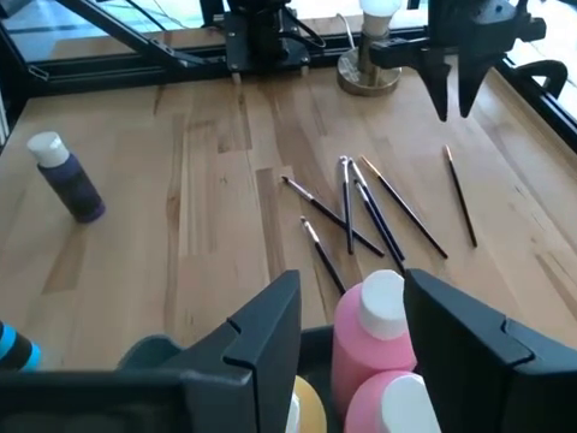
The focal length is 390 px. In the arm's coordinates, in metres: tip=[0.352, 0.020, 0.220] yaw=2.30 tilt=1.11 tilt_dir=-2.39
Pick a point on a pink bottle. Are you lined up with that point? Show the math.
Pink bottle: pixel (374, 324)
Where the gripper would land if lowered vertically: (354, 395)
Error right in the picture ≈ 0.010 m
Error up in the picture ≈ 0.023 m
Picture right, in the arm's axes = (cos(yaw), sin(yaw)) = (cos(2.30), sin(2.30)) = (-0.666, 0.746)
Picture up, in the arm's axes = (-sin(yaw), cos(yaw)) = (-0.746, -0.666)
Move = error right × picture right + error up × picture up = 0.010 × (-0.666, 0.746) + 0.023 × (-0.746, -0.666) = (-0.024, -0.008) m
Goal = tip + move = (0.352, 0.020) + (-0.024, -0.008) = (0.328, 0.012) m
Distance to move = √((-0.024)² + (-0.008)²) = 0.025 m
Lined up (within 0.02 m)? 0.025 ≥ 0.02, so no
